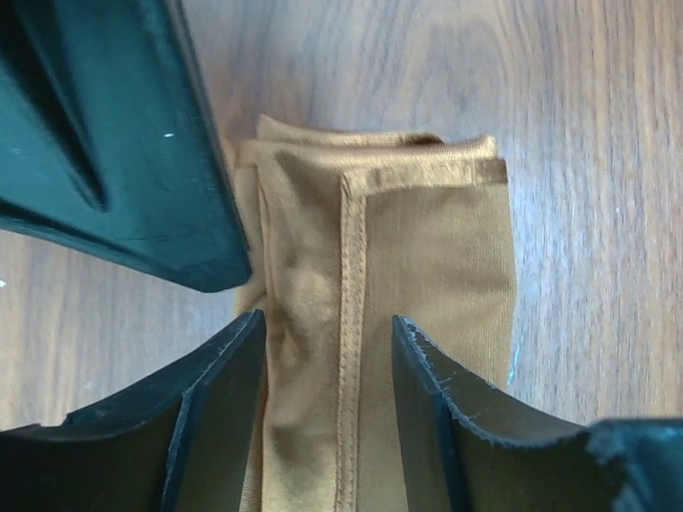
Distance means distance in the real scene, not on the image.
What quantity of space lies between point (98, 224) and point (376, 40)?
0.127 meters

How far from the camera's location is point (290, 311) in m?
0.155

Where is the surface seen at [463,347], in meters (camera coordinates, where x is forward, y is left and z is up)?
(0.157, -0.041, -0.031)

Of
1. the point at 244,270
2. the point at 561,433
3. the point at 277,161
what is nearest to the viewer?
the point at 561,433

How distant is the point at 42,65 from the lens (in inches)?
2.59

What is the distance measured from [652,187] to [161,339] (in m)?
0.186

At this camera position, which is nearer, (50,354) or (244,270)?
(244,270)

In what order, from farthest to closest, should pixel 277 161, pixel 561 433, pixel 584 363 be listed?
pixel 584 363, pixel 277 161, pixel 561 433

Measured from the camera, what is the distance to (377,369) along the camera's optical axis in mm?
159

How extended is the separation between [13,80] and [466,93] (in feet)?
0.470

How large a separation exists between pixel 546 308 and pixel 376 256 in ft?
0.217

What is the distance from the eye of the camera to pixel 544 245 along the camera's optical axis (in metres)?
0.167

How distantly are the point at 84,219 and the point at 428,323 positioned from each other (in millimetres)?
108

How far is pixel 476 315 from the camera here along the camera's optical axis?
15.6 centimetres

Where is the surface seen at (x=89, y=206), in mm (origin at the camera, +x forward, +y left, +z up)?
(82, 44, 9)

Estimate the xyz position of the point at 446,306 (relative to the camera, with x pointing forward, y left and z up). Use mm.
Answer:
(156, -35, -17)

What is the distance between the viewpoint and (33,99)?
0.222ft

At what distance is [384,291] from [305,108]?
73mm

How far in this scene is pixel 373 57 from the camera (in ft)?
0.564

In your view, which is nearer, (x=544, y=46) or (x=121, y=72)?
(x=121, y=72)

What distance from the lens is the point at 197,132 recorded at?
0.254 ft

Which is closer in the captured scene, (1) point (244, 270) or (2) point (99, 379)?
(1) point (244, 270)

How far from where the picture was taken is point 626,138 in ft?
0.548
